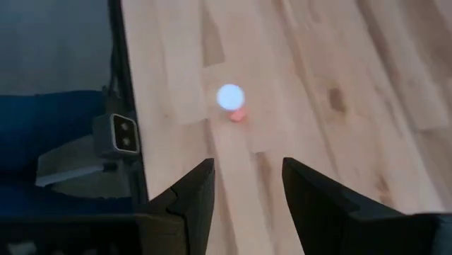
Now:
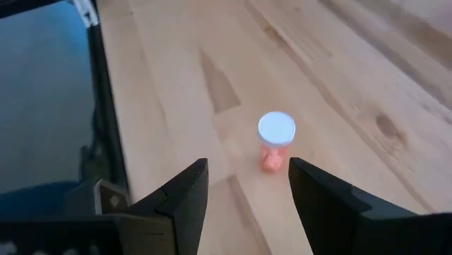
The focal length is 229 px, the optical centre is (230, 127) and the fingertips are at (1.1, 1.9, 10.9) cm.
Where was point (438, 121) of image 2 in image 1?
[379, 102]
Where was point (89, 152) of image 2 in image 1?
[108, 89]
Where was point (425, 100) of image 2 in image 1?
[380, 81]
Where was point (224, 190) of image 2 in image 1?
[199, 130]
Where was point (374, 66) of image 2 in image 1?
[352, 40]
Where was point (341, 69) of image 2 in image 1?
[321, 38]
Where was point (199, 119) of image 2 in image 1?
[190, 70]
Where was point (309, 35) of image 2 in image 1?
out of view
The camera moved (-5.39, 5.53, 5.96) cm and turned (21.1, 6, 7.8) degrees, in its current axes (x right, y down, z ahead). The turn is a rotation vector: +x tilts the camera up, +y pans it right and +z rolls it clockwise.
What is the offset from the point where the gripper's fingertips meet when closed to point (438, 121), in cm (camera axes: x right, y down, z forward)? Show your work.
Match in image 1: (379, 102)
Lens distortion: small
With the camera's turn undone = (379, 102) rotated by (-21.1, -6, -7.8) degrees = (350, 169)
Disparity in x = 350 - 438 = -88 px
Pixels from centre = 350 - 230 = 120 px
Depth = (focal length · move right - pixels from centre · move ahead) / disparity = (229 · (-5.39) - 120 · 5.96) / (-88) = (-1234.31 - 715.2) / (-88) = -1949.51 / (-88) = 22.2 cm
Right of the camera ≈ 20.5 cm
Down from the camera ≈ -0.5 cm
Offset = (right, down, depth) - fingertips = (20.5, -0.5, 22.2) - (1.1, 1.9, 10.9) = (19.4, -2.4, 11.3) cm
Between the fingers? no
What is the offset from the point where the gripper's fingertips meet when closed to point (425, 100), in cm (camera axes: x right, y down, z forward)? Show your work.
Match in image 1: (380, 81)
Lens distortion: small
With the camera's turn undone = (380, 81) rotated by (-21.1, -6, -7.8) degrees = (344, 149)
Disparity in x = 344 - 425 = -81 px
Pixels from centre = 344 - 230 = 114 px
Depth = (focal length · move right - pixels from centre · move ahead) / disparity = (229 · (-5.39) - 114 · 5.96) / (-81) = (-1234.31 - 679.44) / (-81) = -1913.75 / (-81) = 23.6 cm
Right of the camera ≈ 20.4 cm
Down from the camera ≈ -2.8 cm
Offset = (right, down, depth) - fingertips = (20.4, -2.8, 23.6) - (1.1, 1.9, 10.9) = (19.3, -4.7, 12.7) cm
Between the fingers? no
